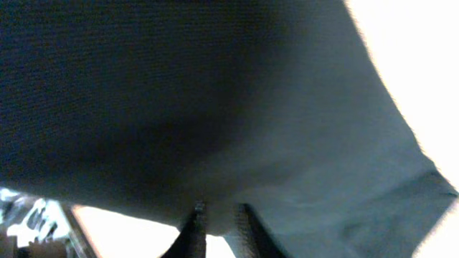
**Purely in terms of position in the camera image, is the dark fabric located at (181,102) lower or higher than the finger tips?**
In the camera image, the dark fabric located at (181,102) appears higher than the finger tips.

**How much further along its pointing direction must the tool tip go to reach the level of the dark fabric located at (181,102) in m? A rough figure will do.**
Around 0.04 meters forward.

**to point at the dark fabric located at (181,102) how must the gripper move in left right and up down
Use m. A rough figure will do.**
Shift 0.02 meters to the left and 0.03 meters up.

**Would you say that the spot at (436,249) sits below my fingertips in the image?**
Yes.

